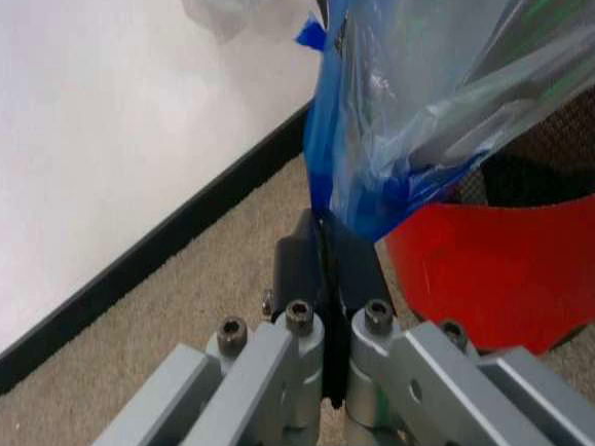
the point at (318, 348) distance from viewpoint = 8.5 centimeters
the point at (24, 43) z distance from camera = 35.7 centimeters
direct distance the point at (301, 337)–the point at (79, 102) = 43.4 centimeters
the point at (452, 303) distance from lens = 25.4 centimeters
